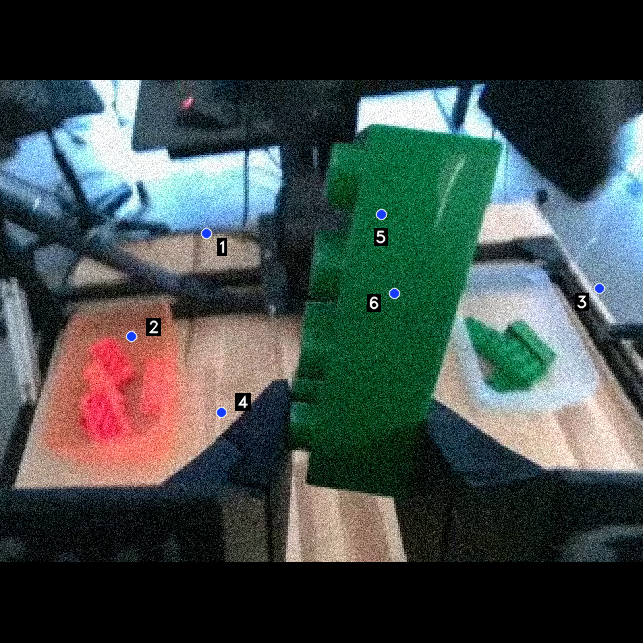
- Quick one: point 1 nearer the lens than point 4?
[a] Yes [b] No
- b
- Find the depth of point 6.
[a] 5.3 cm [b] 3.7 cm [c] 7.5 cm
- c
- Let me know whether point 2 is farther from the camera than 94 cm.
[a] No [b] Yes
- a
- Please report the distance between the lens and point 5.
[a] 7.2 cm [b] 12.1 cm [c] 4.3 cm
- a
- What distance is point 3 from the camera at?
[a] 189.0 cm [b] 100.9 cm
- a
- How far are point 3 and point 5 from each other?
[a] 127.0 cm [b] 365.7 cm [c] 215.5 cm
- c
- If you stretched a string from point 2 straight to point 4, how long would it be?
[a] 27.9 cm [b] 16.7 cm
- b
